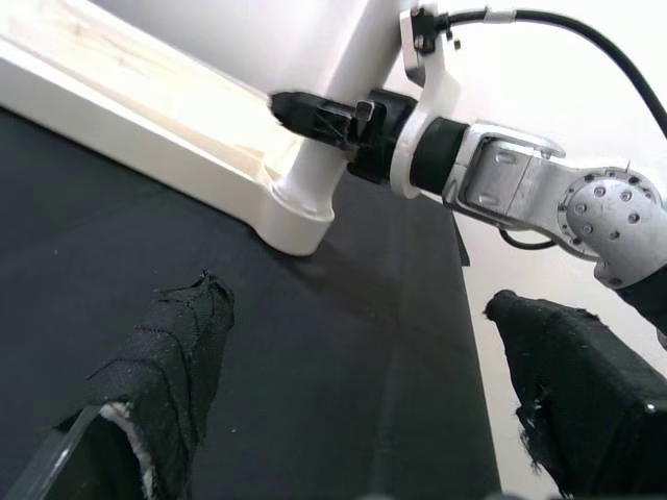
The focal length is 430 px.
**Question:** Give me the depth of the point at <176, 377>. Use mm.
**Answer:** around 70mm

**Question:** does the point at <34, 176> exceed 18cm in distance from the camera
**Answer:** yes

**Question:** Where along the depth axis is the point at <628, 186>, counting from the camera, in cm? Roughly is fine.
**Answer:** around 22cm

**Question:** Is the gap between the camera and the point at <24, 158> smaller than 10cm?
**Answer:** no

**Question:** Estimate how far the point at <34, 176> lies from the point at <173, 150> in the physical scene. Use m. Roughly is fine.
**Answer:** around 0.09m

